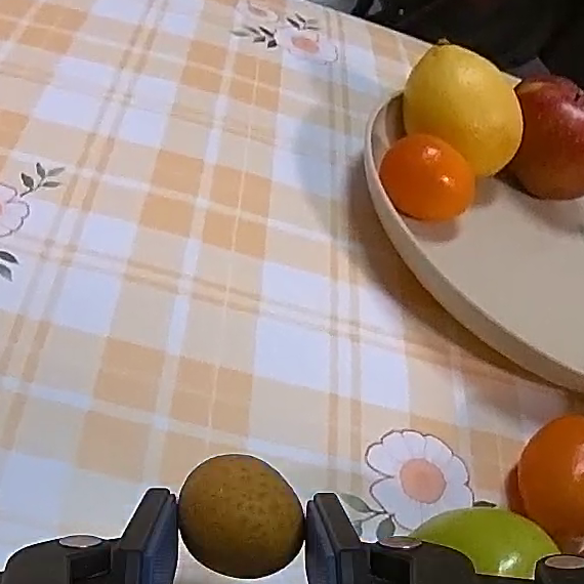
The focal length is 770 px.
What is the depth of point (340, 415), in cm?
24.8
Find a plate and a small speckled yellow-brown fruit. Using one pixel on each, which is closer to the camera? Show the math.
Plate: at (540, 276), depth ≈ 32.6 cm
Small speckled yellow-brown fruit: at (243, 513), depth ≈ 14.8 cm
Compare the depths: 14.8 < 32.6
Closer: small speckled yellow-brown fruit
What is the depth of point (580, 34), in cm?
118.8
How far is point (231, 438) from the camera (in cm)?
23.1
